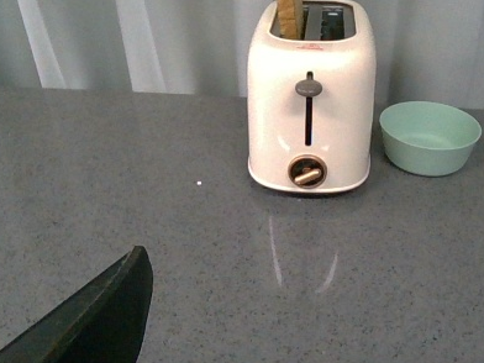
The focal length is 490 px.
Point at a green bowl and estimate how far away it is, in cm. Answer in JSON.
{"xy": [421, 131], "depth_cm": 65.4}
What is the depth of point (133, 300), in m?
0.091
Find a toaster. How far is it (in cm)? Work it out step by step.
Pixel: (309, 83)
Edge pixels: (247, 95), (373, 95)
Size in pixels = 373 - 247 = 126 px
True size ≈ 12.4 cm
Distance from the camera = focal length * true size / size in pixels = 490 * 12.4 / 126 = 48.2 cm
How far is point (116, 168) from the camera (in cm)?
58.9
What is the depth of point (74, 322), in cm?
7.5
